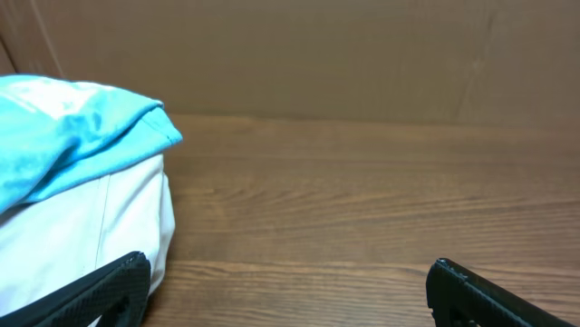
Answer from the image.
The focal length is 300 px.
Along the gripper's forward direction, how far do the fingertips have left to the cloth located at [83, 128]?
Options: 4.1 centimetres | 8.6 centimetres | 18.2 centimetres | 1.9 centimetres
18.2 centimetres
Q: lateral offset of the cloth located at [83, 128] from the end effector's fingertips.
Options: left: 18.9 centimetres | right: 18.9 centimetres
left: 18.9 centimetres
